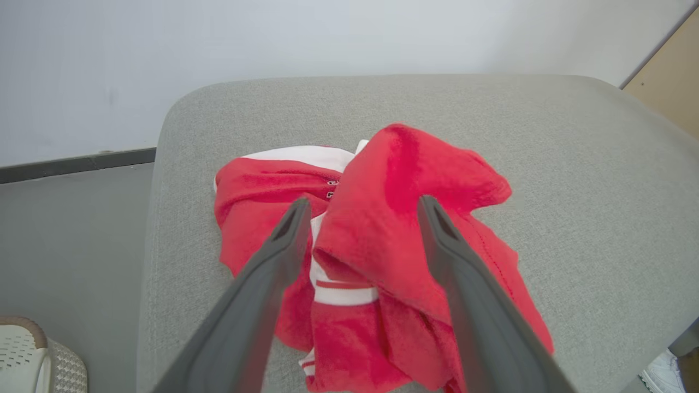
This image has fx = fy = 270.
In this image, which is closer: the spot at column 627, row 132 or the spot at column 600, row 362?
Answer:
spot at column 600, row 362
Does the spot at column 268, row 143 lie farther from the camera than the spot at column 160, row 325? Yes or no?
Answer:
Yes
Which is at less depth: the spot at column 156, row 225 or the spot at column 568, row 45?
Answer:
spot at column 156, row 225
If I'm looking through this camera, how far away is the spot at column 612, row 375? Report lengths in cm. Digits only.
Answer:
22.0
